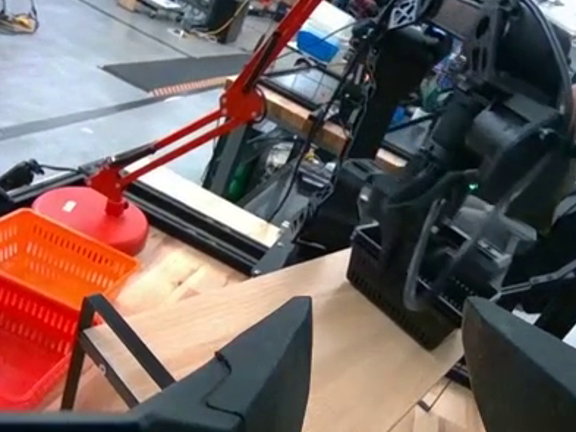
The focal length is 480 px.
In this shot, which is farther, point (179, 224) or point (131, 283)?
point (179, 224)

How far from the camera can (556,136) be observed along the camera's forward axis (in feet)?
1.115

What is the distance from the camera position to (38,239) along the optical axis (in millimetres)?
609

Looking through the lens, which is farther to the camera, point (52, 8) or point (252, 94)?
point (52, 8)

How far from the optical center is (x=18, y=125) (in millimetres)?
2714

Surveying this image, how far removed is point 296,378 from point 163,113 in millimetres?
3697

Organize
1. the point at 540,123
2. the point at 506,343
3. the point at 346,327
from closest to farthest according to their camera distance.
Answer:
the point at 506,343 → the point at 540,123 → the point at 346,327

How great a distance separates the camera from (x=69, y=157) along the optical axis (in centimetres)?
262.1

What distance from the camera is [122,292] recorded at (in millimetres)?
628

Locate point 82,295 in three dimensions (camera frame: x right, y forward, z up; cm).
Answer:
(-24.2, 59.8, -9.5)

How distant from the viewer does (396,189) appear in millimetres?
468

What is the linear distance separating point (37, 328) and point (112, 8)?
571.9 cm

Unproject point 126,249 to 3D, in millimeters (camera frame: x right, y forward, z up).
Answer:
(-217, 681, -47)

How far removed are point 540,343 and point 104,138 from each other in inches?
121.95

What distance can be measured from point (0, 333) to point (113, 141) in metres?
2.606

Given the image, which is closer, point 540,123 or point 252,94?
point 540,123

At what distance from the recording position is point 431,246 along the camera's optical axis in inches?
18.08

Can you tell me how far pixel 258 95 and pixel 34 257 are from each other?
1.099 feet

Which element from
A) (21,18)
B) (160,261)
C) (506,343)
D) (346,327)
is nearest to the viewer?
(506,343)

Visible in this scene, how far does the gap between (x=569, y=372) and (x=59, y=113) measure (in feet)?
10.800

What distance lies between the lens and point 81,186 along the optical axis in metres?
0.768

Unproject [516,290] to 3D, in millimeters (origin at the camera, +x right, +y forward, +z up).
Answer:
(313, 612, -102)

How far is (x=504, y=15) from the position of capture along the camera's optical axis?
0.363 meters
